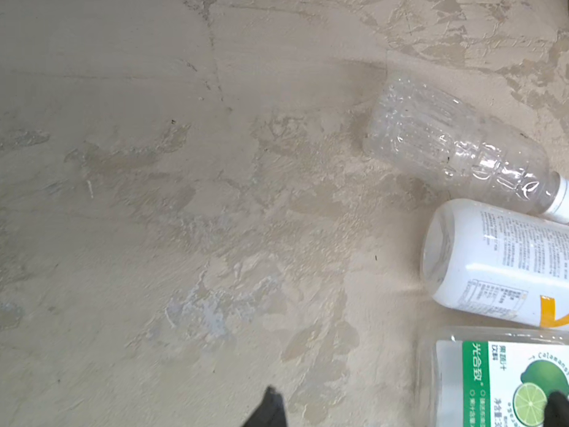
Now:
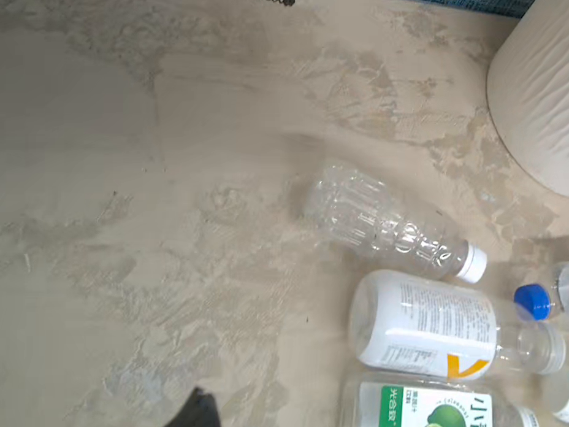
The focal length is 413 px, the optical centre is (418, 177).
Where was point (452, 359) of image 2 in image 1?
[547, 303]
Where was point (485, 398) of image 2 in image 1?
out of view
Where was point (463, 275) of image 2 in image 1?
[554, 211]
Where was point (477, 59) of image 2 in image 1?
out of view
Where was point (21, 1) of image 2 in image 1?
out of view
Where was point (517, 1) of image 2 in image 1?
out of view
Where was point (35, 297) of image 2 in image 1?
[98, 224]
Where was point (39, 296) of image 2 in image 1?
[102, 223]
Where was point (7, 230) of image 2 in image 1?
[70, 157]
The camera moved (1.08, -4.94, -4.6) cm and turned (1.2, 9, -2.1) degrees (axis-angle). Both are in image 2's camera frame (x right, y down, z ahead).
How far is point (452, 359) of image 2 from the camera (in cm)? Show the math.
Same point in image 1: (547, 303)
Lens distortion: small, but non-square pixels can throw off triangulation
Depth by eye ≈ 30.5 cm
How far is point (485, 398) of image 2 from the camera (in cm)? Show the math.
Same point in image 1: out of view, so can't triangulate
Depth by eye ≈ 32.4 cm
